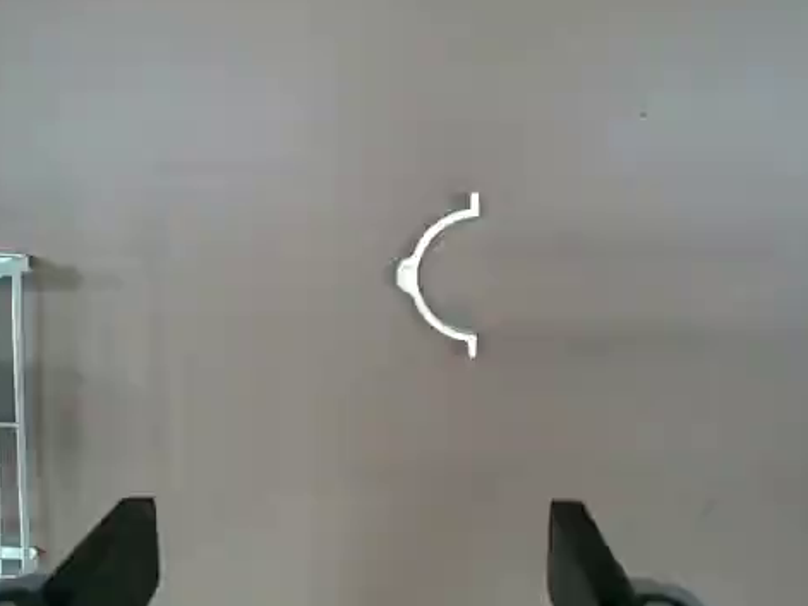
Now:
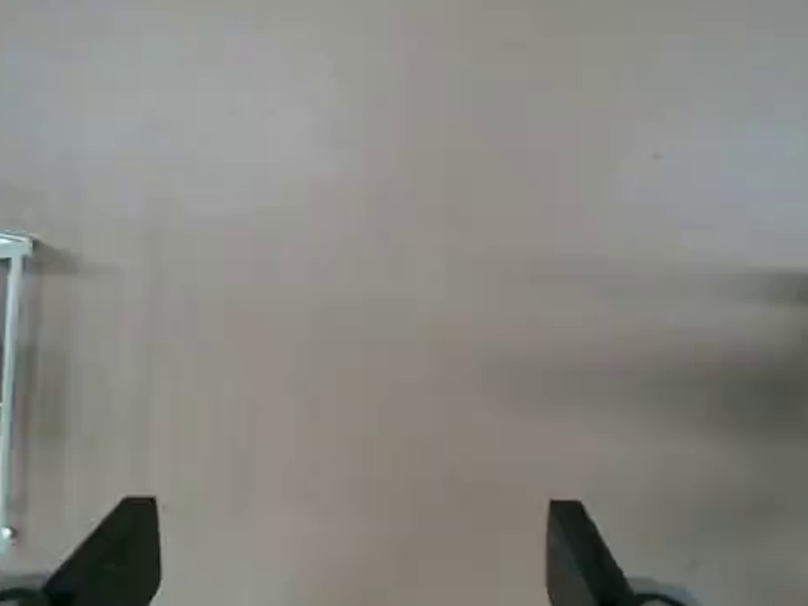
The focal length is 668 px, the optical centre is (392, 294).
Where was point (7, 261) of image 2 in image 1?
[8, 280]
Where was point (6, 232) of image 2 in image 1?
[1, 251]
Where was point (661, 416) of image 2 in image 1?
[667, 369]
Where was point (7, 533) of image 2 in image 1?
[33, 553]
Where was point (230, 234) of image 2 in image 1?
[231, 232]
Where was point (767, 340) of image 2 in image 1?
[762, 286]
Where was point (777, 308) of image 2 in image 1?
[769, 254]
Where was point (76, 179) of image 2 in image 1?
[69, 191]
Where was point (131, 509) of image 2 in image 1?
on the gripper
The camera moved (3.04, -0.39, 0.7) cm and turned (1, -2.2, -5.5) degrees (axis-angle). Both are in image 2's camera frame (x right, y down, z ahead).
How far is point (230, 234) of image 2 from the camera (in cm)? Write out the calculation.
Same point in image 1: (231, 232)
Lens distortion: small
Corrected for the turn = (231, 232) rotated by (-1, 2.2, 5.5) degrees = (264, 230)
Parallax in x = 264 - 230 = 34 px
Pixels from centre = 264 - 392 = -128 px
Depth = (focal length * move right - pixels from centre * move ahead) / parallax = (668 * 3.04 - (-128) * 0.7) / 34 = (2030.72 - (-89.6)) / 34 = 2120.32 / 34 = 62.4 cm
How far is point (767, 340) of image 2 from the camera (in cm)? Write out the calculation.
Same point in image 1: (762, 286)
Lens distortion: small
Corrected for the turn = (762, 286) rotated by (-1, 2.2, 5.5) degrees = (795, 335)
Parallax in x = 795 - 767 = 28 px
Pixels from centre = 795 - 392 = 403 px
Depth = (focal length * move right - pixels from centre * move ahead) / parallax = (668 * 3.04 - 403 * 0.7) / 28 = (2030.72 - 282.1) / 28 = 1748.62 / 28 = 62.5 cm
